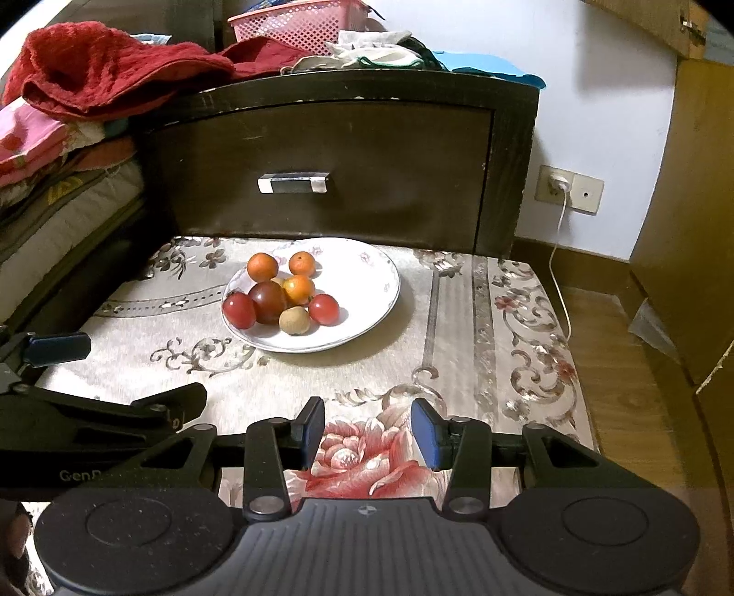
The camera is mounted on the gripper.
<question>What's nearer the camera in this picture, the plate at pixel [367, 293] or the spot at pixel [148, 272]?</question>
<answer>I'd say the plate at pixel [367, 293].</answer>
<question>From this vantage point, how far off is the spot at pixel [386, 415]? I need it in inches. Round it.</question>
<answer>Roughly 10in.</answer>
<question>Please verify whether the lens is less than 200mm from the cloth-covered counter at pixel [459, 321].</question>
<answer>Nope.</answer>
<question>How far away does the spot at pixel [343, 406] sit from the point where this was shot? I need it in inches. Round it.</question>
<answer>Roughly 10in from the viewpoint.</answer>
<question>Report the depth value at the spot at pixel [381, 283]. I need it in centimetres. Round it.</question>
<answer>Close to 34cm.</answer>
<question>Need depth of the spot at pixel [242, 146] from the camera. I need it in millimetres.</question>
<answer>Roughly 362mm from the viewpoint.</answer>
